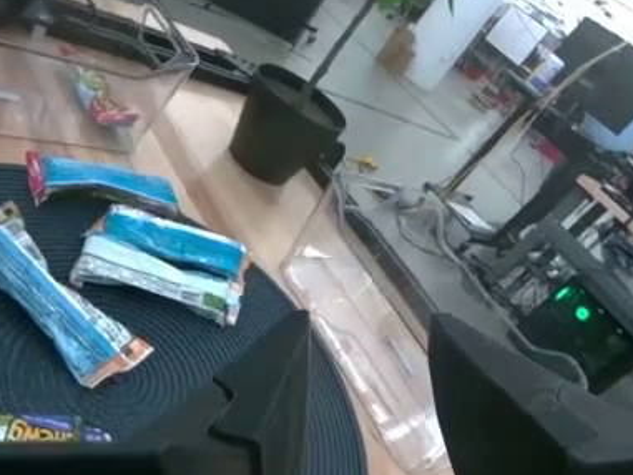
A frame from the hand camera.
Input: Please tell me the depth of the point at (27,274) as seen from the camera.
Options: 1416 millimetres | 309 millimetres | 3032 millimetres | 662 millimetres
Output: 309 millimetres
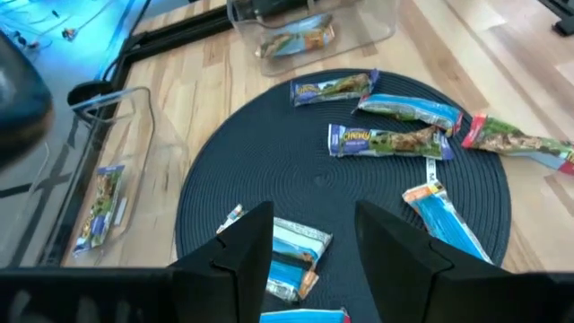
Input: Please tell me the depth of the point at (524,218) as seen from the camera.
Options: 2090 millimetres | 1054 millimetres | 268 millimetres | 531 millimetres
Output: 268 millimetres
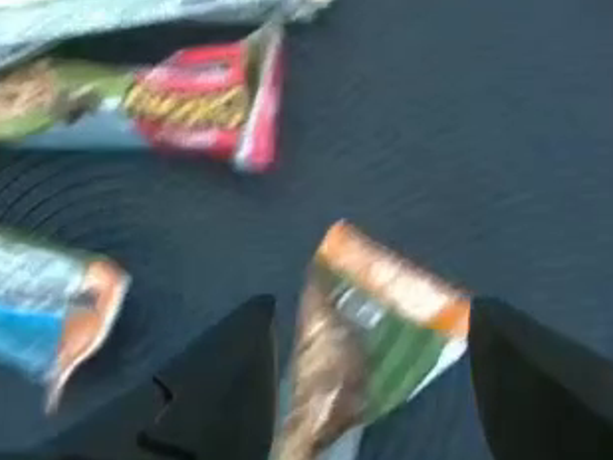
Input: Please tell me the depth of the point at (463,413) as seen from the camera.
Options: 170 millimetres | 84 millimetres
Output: 170 millimetres
